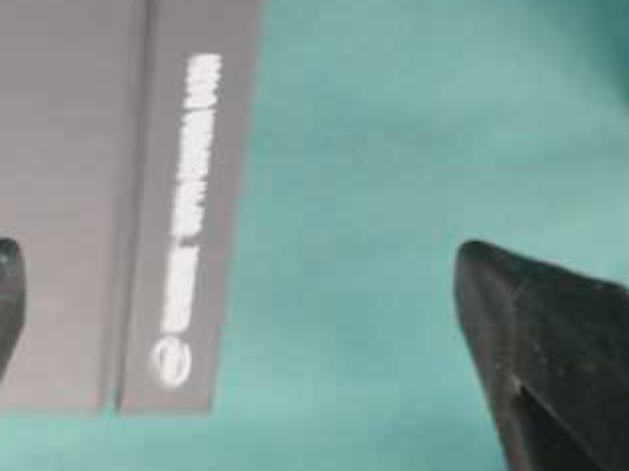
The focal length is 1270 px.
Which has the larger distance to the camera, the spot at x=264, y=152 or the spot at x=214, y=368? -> The spot at x=264, y=152.
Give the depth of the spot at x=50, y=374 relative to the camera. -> 258 millimetres.
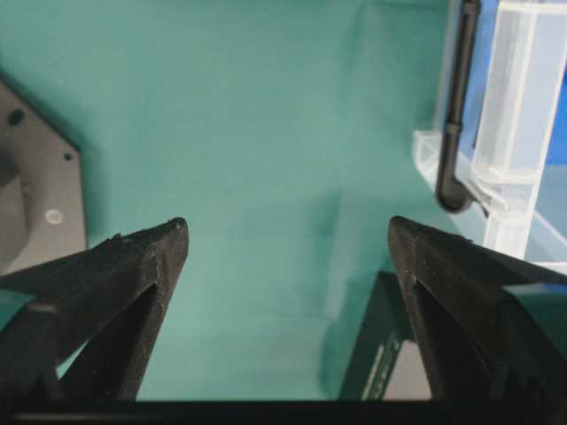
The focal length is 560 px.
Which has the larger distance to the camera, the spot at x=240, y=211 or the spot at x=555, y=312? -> The spot at x=240, y=211.
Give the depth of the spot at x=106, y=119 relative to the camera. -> 379 millimetres.
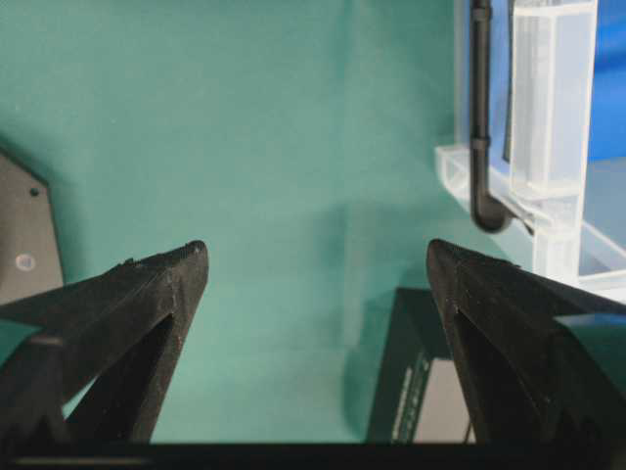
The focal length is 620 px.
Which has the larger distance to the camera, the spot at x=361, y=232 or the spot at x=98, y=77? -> The spot at x=361, y=232.
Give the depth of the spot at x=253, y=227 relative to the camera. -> 404 millimetres.
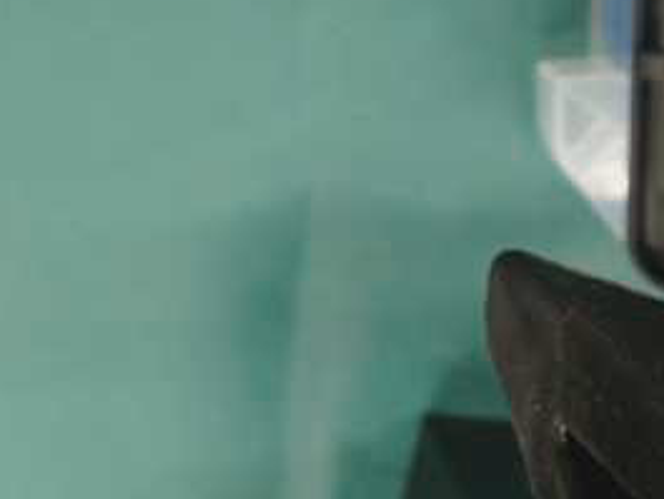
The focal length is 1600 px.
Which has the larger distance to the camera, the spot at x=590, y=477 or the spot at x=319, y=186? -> The spot at x=319, y=186.
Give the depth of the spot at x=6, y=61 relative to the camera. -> 380 millimetres.
